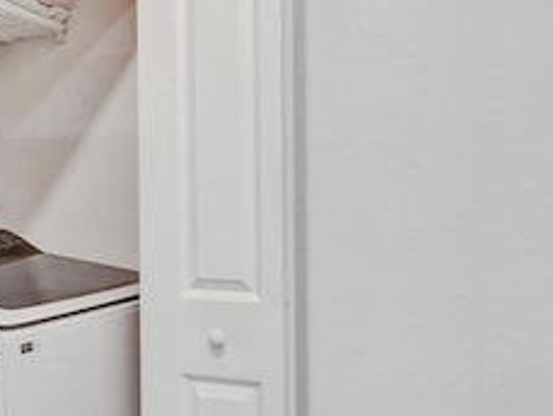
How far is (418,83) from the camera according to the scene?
1633 millimetres

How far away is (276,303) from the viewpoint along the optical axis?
139 centimetres

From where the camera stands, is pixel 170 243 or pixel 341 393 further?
pixel 341 393

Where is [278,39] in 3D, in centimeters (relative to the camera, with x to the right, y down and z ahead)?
(0, -38, 137)

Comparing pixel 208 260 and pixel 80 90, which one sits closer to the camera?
pixel 208 260

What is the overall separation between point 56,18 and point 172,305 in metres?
1.02

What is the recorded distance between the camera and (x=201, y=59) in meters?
1.42

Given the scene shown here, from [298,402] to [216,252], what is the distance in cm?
59

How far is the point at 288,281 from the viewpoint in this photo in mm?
1401

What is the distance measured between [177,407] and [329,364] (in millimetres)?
476

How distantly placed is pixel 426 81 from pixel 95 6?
1.07 m

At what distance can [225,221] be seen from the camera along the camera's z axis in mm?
1419

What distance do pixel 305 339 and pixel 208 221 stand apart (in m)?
0.52

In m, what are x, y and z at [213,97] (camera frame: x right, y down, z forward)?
(-0.16, -0.26, 1.42)

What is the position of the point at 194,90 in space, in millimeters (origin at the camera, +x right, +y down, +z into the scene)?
(-207, -283, 1434)

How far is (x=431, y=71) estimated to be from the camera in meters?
1.62

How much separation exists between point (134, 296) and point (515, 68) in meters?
1.13

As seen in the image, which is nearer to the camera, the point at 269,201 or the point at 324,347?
the point at 269,201

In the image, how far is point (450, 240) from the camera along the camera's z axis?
5.28 ft

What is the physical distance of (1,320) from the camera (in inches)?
45.4

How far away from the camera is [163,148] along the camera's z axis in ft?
4.75
